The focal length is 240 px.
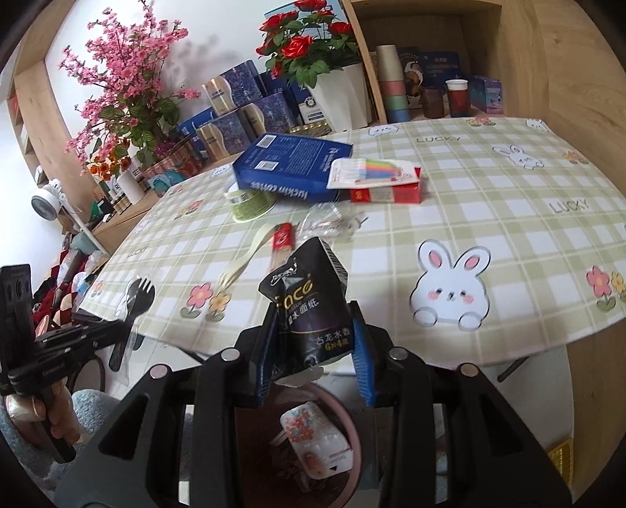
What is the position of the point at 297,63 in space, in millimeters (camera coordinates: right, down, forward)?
(-38, -461, 464)

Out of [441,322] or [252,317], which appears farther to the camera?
[252,317]

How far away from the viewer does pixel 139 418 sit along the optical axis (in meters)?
0.043

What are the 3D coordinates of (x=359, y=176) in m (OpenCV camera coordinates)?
(0.055, -0.088, 0.275)

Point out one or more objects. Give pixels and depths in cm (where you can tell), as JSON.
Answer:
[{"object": "black tissue packet", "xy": [308, 308], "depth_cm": 10.5}, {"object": "pink-rimmed bin", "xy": [348, 421], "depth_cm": 25.1}, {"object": "crumpled clear wrapper", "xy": [333, 222]}, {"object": "flowered white packet", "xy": [317, 446], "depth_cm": 34.9}, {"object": "red carton", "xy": [385, 192], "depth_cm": 27.8}, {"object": "cream plastic fork", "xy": [245, 259], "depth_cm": 29.7}]

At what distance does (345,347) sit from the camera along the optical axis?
0.313 ft

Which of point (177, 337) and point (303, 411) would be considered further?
point (303, 411)

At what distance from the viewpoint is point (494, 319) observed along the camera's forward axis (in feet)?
0.477

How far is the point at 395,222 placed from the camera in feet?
0.857

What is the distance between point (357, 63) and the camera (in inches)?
19.03

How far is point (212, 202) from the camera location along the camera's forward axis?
1.583 ft

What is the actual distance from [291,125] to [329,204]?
687 mm

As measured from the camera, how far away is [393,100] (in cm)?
52.9

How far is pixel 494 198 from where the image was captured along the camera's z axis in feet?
0.769

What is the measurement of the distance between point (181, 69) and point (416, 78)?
3.376 feet

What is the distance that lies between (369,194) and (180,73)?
3.831 ft

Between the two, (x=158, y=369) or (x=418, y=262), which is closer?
(x=158, y=369)

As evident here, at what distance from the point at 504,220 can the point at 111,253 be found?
2055 mm
